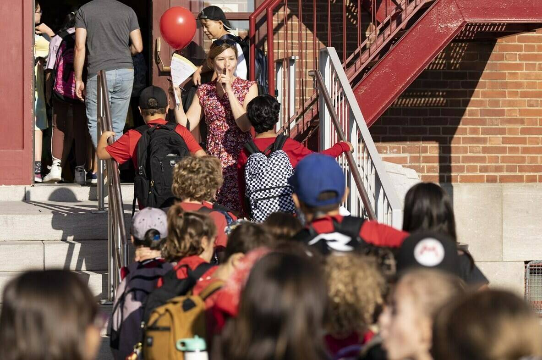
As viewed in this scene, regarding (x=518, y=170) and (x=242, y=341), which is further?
(x=518, y=170)

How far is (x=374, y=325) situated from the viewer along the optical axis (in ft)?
18.0

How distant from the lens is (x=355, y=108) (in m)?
11.9

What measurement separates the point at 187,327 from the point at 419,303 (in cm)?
193

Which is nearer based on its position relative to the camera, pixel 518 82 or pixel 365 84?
pixel 365 84

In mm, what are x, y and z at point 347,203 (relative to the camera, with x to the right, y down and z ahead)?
(582, 180, 12148)

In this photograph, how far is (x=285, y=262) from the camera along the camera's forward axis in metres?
4.52

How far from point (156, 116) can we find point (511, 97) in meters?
7.41

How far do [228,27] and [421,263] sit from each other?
8176mm

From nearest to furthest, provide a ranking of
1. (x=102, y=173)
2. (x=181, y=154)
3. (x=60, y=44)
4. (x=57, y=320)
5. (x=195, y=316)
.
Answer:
(x=57, y=320) → (x=195, y=316) → (x=181, y=154) → (x=102, y=173) → (x=60, y=44)

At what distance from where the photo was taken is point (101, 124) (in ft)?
40.7

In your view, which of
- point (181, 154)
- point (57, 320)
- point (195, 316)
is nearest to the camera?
point (57, 320)

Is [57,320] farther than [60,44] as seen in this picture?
No

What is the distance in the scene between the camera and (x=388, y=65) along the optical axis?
45.1ft

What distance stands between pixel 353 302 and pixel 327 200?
141cm

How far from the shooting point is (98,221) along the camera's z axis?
491 inches

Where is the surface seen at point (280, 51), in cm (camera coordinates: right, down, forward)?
(9, -133, 1661)

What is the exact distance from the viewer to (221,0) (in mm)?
16516

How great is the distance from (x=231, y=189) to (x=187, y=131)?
0.97m

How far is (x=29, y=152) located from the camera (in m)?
15.1

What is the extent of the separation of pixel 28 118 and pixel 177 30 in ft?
6.71

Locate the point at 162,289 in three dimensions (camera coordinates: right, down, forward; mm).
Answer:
(-480, 486, 7121)

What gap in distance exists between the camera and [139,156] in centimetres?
1023
